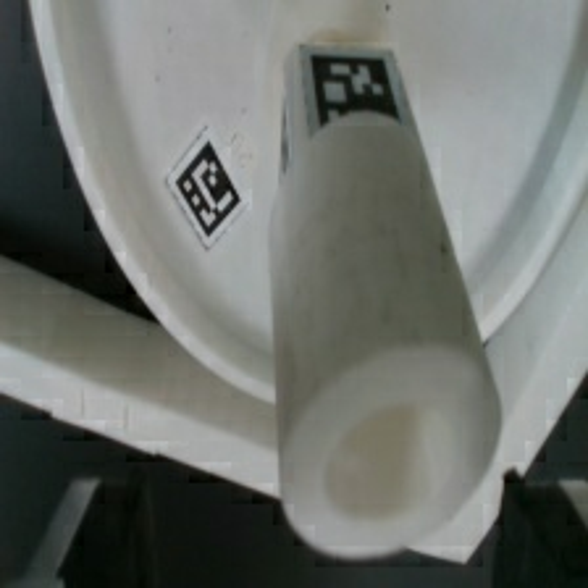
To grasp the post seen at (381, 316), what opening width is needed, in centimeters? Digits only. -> 3.6
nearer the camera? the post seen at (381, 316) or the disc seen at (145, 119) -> post
